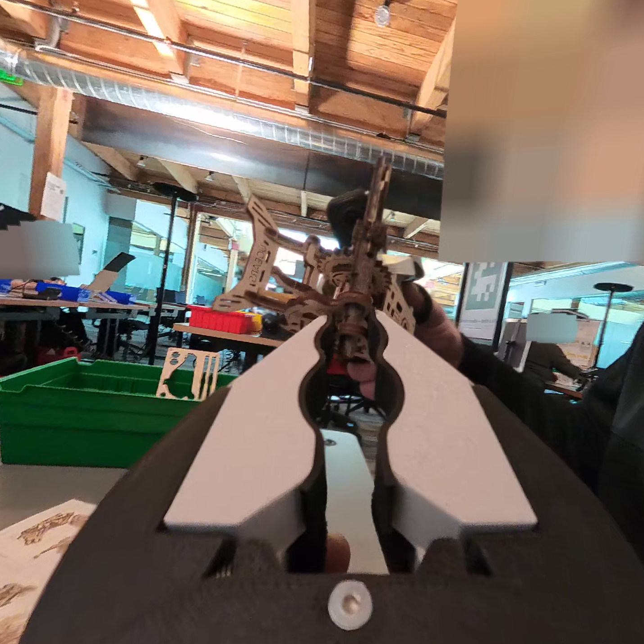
The distance from the camera to the spot at (323, 186) comes out to 174.5 inches.
Measured from the camera, the spot at (598, 490) is 10.9 inches away.
Looking at the spot at (350, 610) and the spot at (250, 118), the camera sits closer to the spot at (350, 610).
The spot at (641, 471) appears at a camera distance of 9.3 inches.
Seen from the camera, the spot at (251, 278) lies at a depth of 6.8 inches.
Taking depth into account, the spot at (641, 471) and the spot at (598, 490) are 2.1 inches apart.
The spot at (335, 322) lies at roughly 5.6 inches from the camera.
